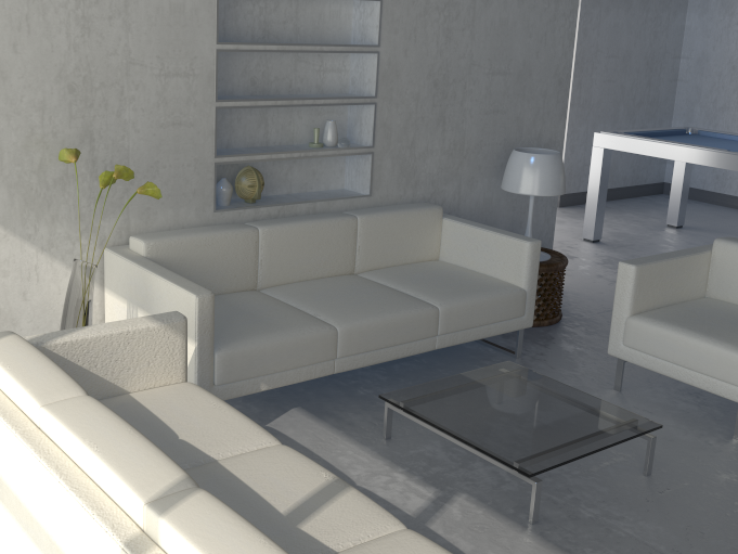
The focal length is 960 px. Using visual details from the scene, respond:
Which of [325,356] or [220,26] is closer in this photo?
[325,356]

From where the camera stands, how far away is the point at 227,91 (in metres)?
4.53

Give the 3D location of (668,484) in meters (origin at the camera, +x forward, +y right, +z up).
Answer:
(3.56, 1.09, -0.76)

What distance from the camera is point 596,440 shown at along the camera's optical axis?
3430mm

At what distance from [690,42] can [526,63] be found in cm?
428

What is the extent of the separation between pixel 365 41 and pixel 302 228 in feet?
3.52

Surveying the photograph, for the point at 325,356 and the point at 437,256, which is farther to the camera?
the point at 437,256

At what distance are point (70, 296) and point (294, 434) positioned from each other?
1006 millimetres

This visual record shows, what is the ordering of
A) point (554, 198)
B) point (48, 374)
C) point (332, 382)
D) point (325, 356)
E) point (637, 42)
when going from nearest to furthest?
1. point (48, 374)
2. point (325, 356)
3. point (332, 382)
4. point (554, 198)
5. point (637, 42)

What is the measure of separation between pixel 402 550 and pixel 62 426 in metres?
0.86

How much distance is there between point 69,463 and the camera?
7.17ft

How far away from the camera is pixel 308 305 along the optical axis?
4154 mm

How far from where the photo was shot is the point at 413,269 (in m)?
4.79

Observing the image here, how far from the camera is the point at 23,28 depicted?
3649 mm

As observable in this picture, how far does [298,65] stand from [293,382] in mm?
1718

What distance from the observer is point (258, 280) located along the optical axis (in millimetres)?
4369

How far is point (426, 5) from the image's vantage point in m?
4.89

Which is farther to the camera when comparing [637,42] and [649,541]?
[637,42]

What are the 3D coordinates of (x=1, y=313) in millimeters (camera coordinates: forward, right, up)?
(3875, -1496, -150)

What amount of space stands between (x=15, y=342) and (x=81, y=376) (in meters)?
0.34

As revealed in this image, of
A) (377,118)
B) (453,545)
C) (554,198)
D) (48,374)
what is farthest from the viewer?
(554,198)

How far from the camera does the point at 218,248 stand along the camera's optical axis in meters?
4.17

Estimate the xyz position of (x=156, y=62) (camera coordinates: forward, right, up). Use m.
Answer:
(4.03, -0.90, 0.91)
